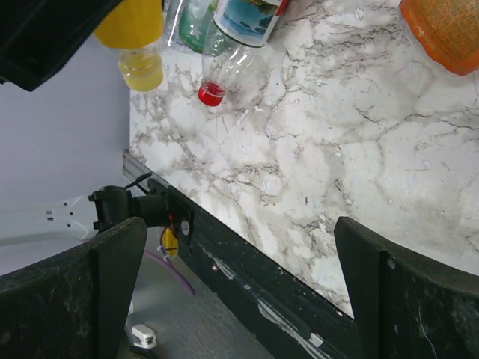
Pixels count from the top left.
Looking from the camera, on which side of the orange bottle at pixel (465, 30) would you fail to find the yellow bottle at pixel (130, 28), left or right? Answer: right
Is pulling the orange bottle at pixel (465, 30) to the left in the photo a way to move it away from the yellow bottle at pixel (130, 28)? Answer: no
